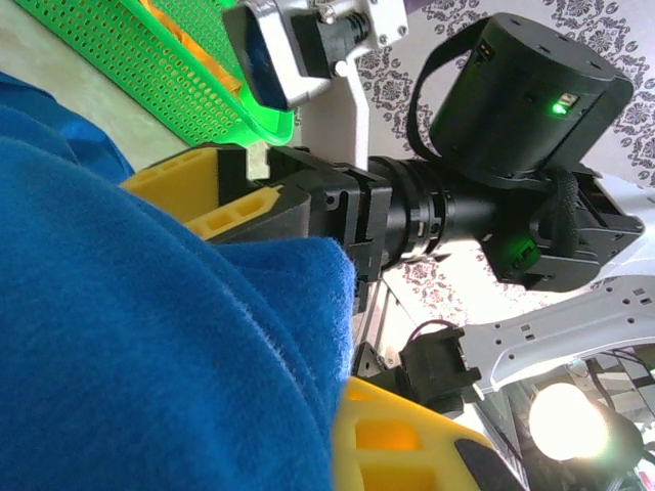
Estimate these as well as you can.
Operator: Point x=153, y=178 is how far from the camera? In metres, please.
Robot: 0.186 m
Operator: camera distance: point x=221, y=154 less than point x=388, y=417?
Robot: no
Operator: What's the range from the camera to point x=557, y=336? In metres, please.
Robot: 0.390 m
Operator: What's the distance between point x=189, y=48 and point x=262, y=76? In metres, please.
Robot: 0.444 m
Operator: In terms of depth, which comes first from the camera: point x=262, y=76 or point x=443, y=265?
Robot: point x=262, y=76
Operator: Give me the range from the camera to point x=189, y=48. In metres, please.
Robot: 0.527 m
Operator: I'd like to know the distance between point x=557, y=336 and point x=388, y=417. In metres, please.
Robot: 0.390 m
